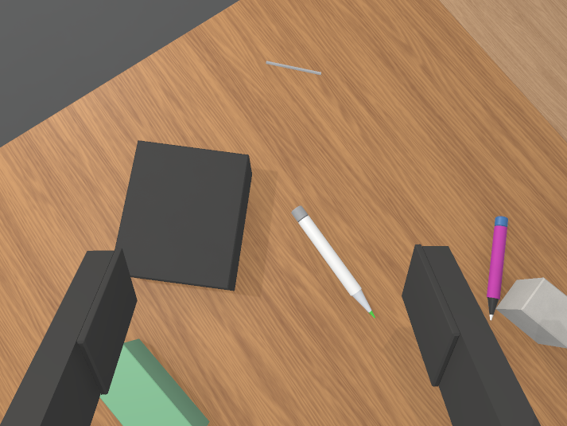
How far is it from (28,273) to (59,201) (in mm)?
68

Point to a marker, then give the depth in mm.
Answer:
(331,256), 369 mm

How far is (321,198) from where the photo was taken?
0.392m

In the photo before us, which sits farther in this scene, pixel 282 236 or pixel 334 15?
pixel 334 15

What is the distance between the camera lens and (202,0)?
0.765 meters

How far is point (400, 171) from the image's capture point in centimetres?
39.9

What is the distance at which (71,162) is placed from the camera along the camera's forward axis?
0.394 meters

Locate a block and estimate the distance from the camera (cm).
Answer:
(149,393), 31.5 cm

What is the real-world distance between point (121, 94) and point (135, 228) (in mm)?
156

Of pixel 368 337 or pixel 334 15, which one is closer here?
pixel 368 337

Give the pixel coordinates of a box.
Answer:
[185,215]

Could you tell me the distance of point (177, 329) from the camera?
0.365 meters

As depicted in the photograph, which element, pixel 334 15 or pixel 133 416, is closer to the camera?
pixel 133 416

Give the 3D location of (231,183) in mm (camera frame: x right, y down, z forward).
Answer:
(-42, -23, 335)

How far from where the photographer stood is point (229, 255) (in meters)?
0.324

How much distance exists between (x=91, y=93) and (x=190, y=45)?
0.107m

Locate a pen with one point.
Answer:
[496, 263]

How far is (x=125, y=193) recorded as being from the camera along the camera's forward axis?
1.275 ft

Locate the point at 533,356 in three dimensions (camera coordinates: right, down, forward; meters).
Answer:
(0.217, 0.124, 0.367)

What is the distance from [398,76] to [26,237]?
1.242ft

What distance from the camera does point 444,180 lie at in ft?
1.305
